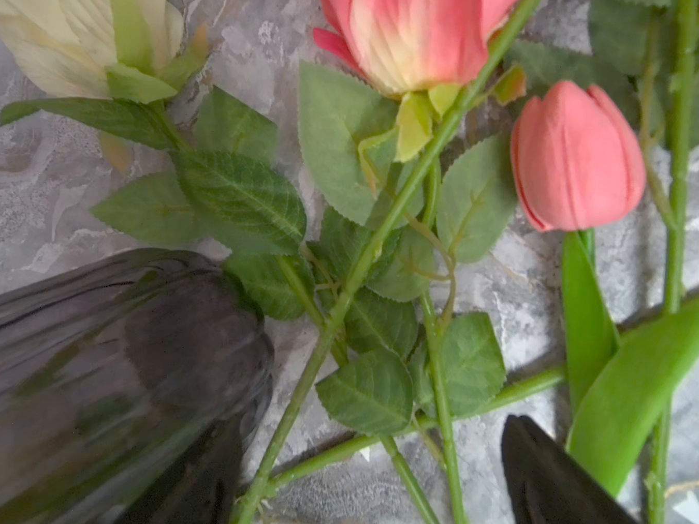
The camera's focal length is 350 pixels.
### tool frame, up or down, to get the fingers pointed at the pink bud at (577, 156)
Up

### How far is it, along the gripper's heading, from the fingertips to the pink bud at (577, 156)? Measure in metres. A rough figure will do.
0.04 m

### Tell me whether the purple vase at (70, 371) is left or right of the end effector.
Left

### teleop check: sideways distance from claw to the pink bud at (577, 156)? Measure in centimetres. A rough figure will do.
Right by 6 cm

